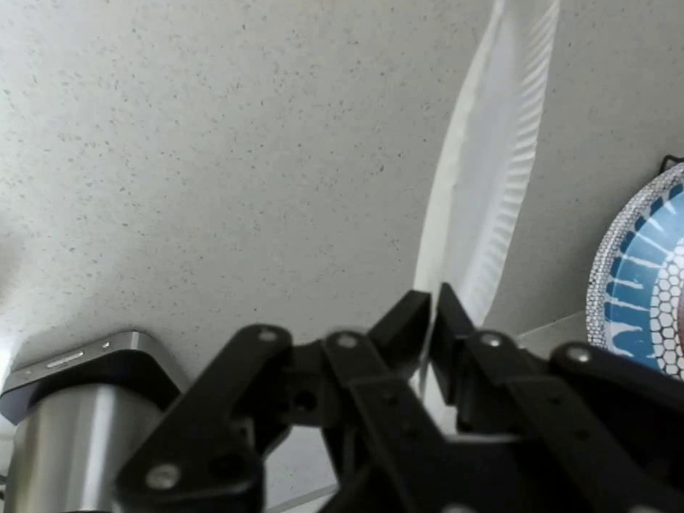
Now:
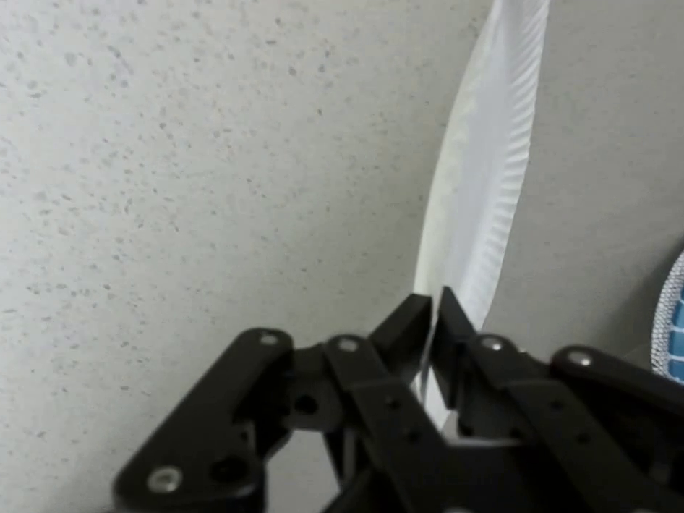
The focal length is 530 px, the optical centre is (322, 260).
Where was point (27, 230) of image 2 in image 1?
[63, 90]
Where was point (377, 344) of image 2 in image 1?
on the gripper
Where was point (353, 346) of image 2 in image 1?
on the gripper
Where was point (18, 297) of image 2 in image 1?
[60, 136]
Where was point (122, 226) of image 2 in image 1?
[120, 94]
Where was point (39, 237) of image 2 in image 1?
[70, 96]
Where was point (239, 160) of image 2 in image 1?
[193, 53]
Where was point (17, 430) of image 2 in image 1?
[66, 238]
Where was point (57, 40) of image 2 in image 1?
out of view
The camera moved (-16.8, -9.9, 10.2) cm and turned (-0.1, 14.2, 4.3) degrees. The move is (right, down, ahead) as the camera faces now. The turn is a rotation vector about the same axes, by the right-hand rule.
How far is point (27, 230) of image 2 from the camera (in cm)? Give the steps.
Same point in image 1: (63, 90)
Lens distortion: small
With the camera's turn undone = (63, 90) rotated by (0.1, -14.2, -4.3) degrees = (-142, 87)
Parallax in x = -142 - 27 = -169 px
Pixels from centre = -142 - 322 = -464 px
Depth = (focal length * move right - pixels from centre * move ahead) / parallax = (530 * (-16.8) - (-464) * 10.2) / (-169) = (-8904 - (-4732.8)) / (-169) = -4171.2 / (-169) = 24.7 cm
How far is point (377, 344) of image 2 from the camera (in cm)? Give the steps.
Same point in image 1: it moves with the camera, so can't triangulate
Depth by eye ~ 12.8 cm
